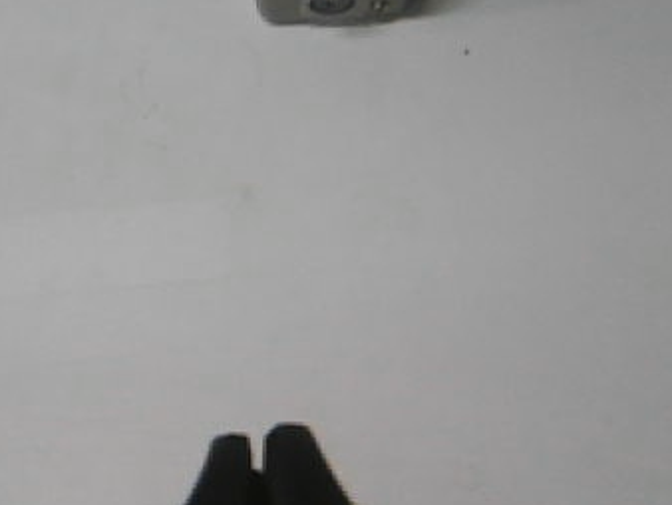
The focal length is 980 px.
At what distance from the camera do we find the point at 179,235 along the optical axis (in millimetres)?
338

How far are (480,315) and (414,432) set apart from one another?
44 mm

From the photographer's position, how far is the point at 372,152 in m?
0.347

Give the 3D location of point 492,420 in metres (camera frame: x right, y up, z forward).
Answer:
(0.048, -0.052, 0.312)

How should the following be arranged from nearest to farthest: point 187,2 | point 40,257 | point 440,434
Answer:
1. point 440,434
2. point 40,257
3. point 187,2

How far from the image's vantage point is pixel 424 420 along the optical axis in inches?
12.29

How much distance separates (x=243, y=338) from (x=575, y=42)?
0.160 metres

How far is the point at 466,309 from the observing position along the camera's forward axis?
325 millimetres

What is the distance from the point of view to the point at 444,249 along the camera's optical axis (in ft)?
1.093

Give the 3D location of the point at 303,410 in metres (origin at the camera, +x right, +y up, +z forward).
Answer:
(-0.011, -0.051, 0.315)

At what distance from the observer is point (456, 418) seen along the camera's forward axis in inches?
12.29

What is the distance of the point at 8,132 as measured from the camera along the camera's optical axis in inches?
13.94

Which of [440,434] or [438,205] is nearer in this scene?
[440,434]

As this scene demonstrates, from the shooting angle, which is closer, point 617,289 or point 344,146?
point 617,289

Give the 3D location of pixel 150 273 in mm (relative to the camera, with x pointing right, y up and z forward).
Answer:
(-64, -7, 333)

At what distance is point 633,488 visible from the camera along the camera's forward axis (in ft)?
0.994

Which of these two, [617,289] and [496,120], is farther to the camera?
[496,120]

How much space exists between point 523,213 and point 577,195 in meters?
0.019

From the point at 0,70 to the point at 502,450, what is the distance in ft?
0.745

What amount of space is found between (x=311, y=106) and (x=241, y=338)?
0.296 ft

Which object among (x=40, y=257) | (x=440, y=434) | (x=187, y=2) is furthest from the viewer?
(x=187, y=2)

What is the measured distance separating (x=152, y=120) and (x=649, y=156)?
0.174 metres

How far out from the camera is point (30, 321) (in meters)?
0.327
